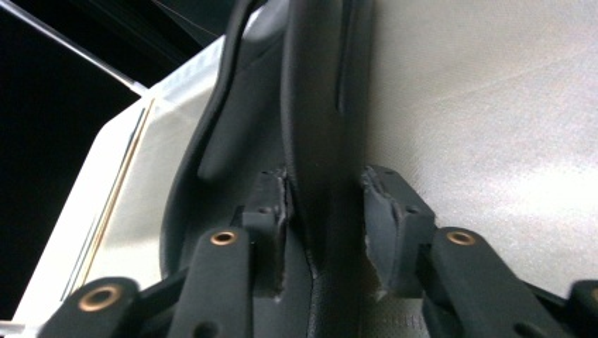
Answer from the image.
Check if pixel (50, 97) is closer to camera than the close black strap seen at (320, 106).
No
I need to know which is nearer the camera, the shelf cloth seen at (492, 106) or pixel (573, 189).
pixel (573, 189)
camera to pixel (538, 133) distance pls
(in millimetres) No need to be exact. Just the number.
99
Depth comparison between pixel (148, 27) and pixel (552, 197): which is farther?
pixel (148, 27)
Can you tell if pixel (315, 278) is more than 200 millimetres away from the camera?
No
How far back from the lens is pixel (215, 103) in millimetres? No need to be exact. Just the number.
154
